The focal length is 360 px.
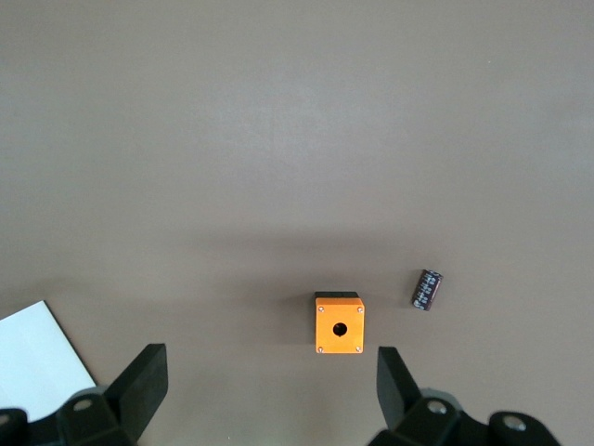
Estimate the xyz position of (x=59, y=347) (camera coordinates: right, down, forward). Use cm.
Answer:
(-39.1, 20.0, 58.1)

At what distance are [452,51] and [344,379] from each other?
1.846ft

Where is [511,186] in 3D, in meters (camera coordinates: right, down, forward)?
(0.343, -0.062, 0.576)

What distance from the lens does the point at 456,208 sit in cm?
58.1

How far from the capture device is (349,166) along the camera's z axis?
57.0 centimetres

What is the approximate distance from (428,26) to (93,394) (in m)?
0.61

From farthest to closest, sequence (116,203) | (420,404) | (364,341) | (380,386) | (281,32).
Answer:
(364,341)
(116,203)
(281,32)
(380,386)
(420,404)

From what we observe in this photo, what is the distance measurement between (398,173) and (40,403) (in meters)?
0.63

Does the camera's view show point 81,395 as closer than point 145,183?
Yes

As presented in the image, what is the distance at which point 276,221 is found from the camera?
58.3cm

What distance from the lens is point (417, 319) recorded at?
1.999 feet

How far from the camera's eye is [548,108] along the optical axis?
0.56 meters

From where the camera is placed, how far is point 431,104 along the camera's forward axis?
0.56 m

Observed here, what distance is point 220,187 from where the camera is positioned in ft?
1.88

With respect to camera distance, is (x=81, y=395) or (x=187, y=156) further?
(x=187, y=156)

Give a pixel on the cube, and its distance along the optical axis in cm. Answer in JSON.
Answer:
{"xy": [340, 324], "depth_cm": 55.9}

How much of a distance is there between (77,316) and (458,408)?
2.150 feet

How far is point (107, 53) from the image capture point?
21.33 inches
